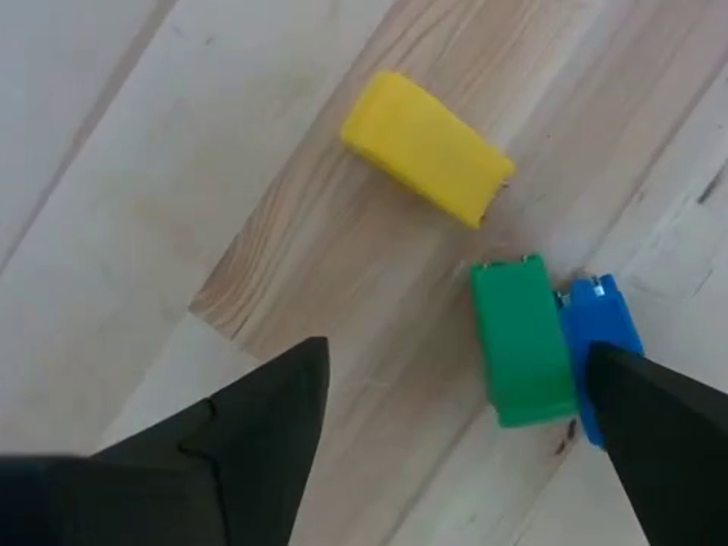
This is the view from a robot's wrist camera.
the small yellow block_width (mm): 18
true length of the small yellow block (mm): 36
depth of the small yellow block (mm): 105
